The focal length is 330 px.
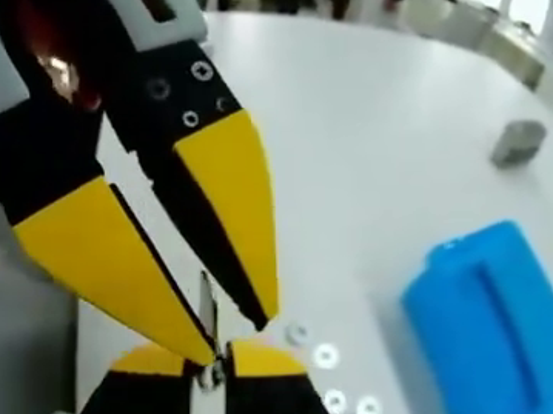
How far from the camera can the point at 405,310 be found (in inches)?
8.78

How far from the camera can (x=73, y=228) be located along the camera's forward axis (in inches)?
2.10

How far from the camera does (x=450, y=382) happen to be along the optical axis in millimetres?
174

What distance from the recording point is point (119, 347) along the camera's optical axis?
0.168 metres

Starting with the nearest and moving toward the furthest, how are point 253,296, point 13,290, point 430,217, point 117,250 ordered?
point 117,250, point 253,296, point 13,290, point 430,217

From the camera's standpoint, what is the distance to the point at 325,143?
339 millimetres

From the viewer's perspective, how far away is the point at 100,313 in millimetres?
178

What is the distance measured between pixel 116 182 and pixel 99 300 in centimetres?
22.5

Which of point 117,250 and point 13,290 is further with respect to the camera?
point 13,290

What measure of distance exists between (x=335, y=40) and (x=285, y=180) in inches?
17.51

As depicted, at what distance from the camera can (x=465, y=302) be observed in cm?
23.2

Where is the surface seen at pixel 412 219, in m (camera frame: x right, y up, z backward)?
(0.128, -0.013, -0.289)

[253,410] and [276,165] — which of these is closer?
[253,410]

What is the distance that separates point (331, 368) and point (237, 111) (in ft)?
0.577

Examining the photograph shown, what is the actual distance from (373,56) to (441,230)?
0.418 meters

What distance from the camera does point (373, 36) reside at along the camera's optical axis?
26.68 inches

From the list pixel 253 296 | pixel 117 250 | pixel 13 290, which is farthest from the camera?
pixel 13 290

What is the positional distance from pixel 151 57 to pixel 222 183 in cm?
3.3

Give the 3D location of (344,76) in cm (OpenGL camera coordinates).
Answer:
(11.2, 19.8, -47.2)

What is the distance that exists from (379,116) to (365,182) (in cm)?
14.3

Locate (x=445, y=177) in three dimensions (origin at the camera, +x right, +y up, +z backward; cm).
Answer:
(20.0, 2.9, -34.4)

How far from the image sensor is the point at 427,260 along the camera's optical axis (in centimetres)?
19.5

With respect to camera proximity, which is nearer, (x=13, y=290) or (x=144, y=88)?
(x=144, y=88)
